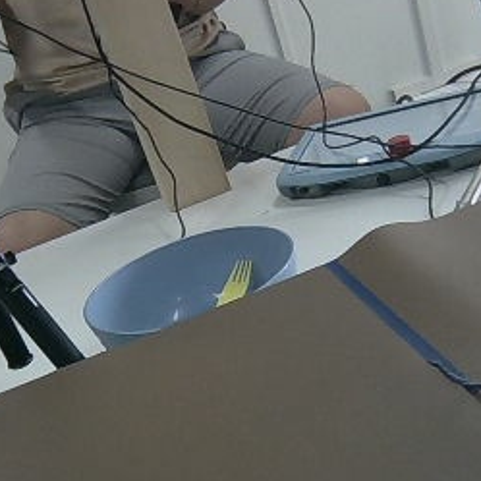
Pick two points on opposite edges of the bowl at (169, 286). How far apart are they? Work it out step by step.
True size: about 19.9 cm
Edges: (85, 320), (288, 235)
Size in the image = sqrt((288 - 85)^2 + (320 - 235)^2) = 220 px
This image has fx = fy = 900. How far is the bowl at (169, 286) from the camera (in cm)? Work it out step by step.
Depth = focal length * true size / size in the image = 900 * 19.9 / 220 = 81.4 cm
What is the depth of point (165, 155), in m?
1.237
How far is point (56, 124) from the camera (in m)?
1.557
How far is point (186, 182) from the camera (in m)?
1.257
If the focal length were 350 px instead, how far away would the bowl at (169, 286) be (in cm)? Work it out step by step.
Depth = focal length * true size / size in the image = 350 * 19.9 / 220 = 31.7 cm
